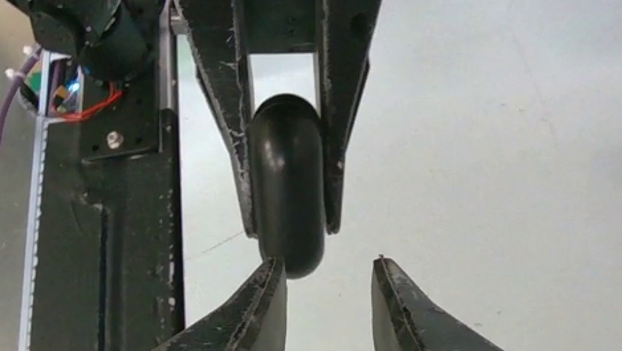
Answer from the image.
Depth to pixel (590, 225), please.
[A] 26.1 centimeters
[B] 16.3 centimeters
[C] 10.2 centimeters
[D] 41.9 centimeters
[D]
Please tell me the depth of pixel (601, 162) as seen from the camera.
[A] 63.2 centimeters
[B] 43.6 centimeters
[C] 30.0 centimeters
[B]
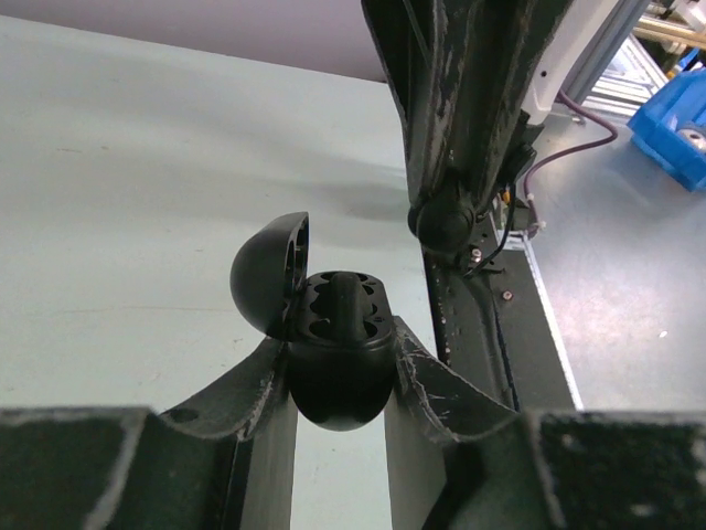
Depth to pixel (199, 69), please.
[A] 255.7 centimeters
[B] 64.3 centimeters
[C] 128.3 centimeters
[B]
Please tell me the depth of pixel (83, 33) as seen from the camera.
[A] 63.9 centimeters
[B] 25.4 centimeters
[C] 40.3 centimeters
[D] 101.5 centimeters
[A]
